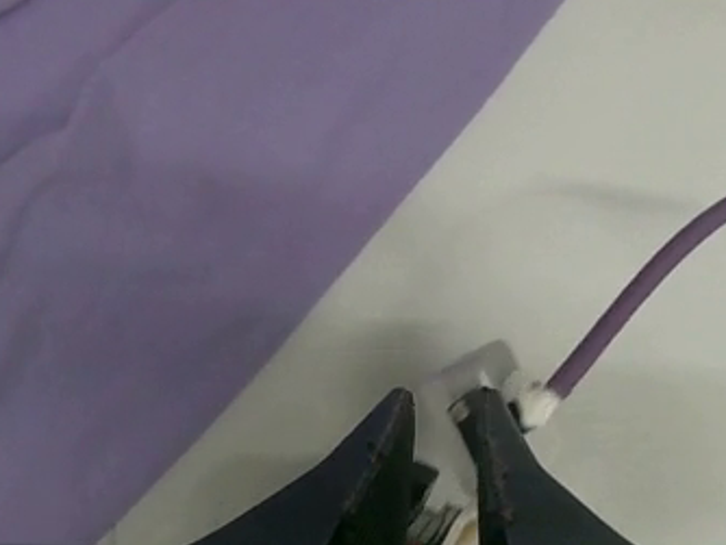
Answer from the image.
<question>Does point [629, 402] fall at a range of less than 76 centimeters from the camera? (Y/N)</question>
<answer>Y</answer>
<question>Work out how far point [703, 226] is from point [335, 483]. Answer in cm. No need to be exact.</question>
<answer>39 centimeters</answer>
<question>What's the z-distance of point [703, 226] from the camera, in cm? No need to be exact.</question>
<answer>44 centimeters</answer>
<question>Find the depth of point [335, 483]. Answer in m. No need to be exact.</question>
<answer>0.10 meters</answer>
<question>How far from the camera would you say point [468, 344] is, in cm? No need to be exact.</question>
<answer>39 centimeters</answer>
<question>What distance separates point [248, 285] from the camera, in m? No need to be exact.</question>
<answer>0.35 meters</answer>
